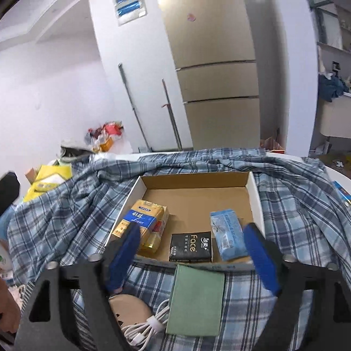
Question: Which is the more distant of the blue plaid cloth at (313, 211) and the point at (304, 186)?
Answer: It would be the point at (304, 186).

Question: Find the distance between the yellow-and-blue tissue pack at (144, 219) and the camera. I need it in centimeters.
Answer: Approximately 26.7 cm.

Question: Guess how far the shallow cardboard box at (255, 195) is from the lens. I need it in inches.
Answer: Its depth is about 10.2 in.

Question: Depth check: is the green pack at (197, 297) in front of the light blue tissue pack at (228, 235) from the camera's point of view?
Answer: yes

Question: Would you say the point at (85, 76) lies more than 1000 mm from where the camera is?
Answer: yes

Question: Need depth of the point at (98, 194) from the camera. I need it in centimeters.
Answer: The camera is 40.0 cm from the point at (98, 194).

